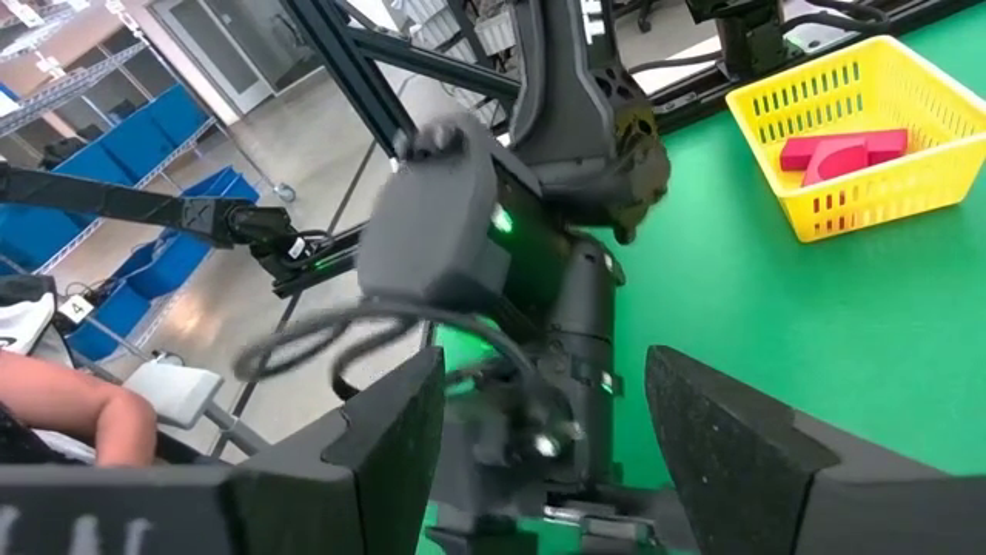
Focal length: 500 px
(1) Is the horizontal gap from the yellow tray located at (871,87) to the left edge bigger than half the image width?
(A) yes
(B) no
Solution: A
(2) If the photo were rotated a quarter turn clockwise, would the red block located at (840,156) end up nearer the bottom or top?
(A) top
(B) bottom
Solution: B
